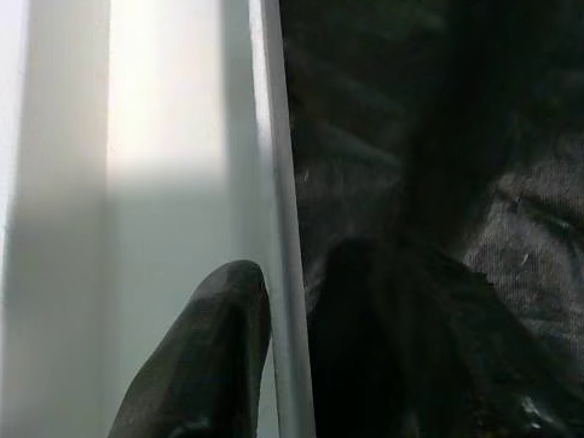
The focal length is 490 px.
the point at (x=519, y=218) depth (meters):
0.120
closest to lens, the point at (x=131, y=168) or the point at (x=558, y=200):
point at (x=558, y=200)
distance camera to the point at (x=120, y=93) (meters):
0.169
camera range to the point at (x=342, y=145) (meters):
0.139
